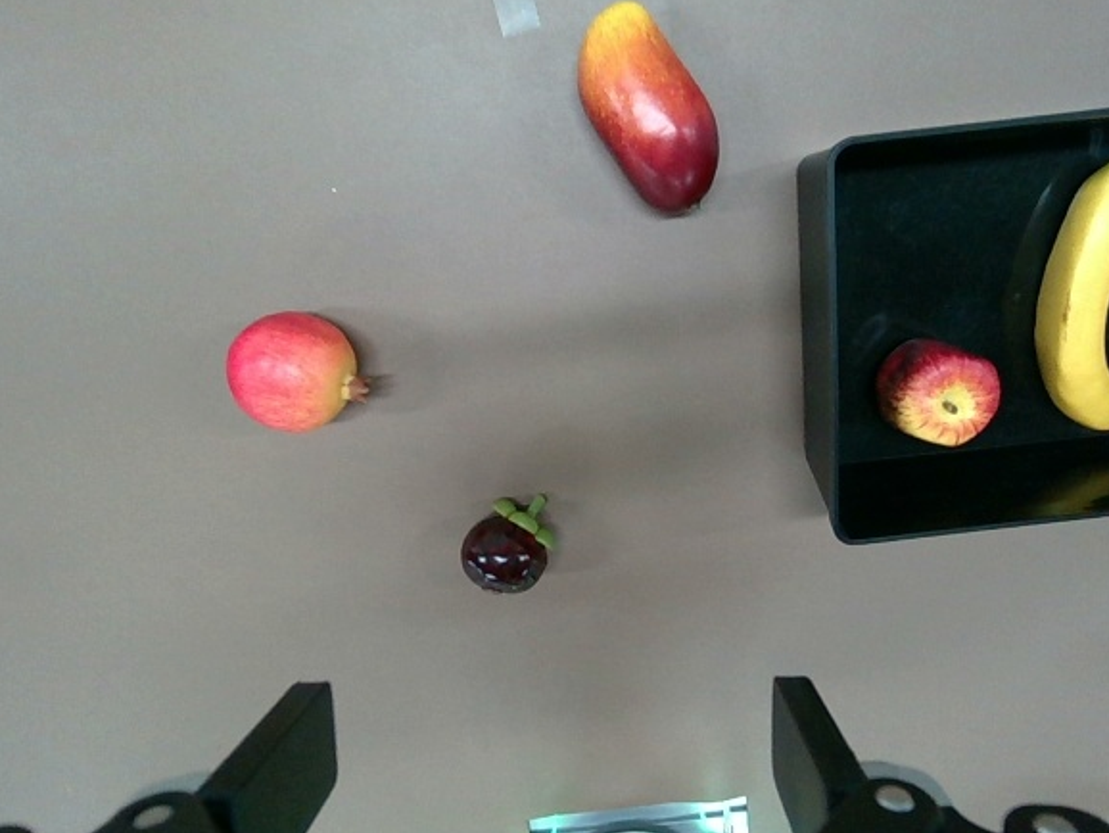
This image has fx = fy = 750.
Could a parallel gripper set to 0.2 meters close around the apple at (937, 392)? (yes/no)
Yes
